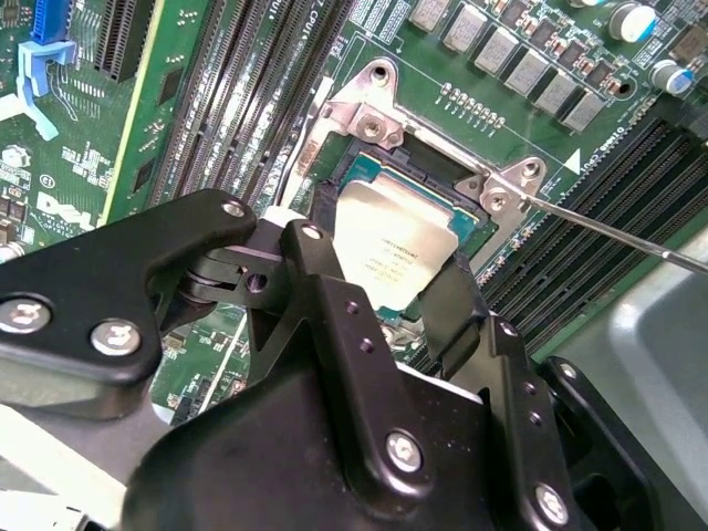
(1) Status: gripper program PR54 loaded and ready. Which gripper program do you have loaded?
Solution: Program PR54
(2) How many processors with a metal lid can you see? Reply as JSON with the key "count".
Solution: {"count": 1}
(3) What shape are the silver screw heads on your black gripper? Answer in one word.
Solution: Round
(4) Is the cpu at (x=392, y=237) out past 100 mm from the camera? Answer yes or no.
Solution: yes
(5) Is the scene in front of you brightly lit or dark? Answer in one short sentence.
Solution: The scene is brightly lit.
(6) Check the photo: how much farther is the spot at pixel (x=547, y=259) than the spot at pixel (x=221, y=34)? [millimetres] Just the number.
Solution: 36
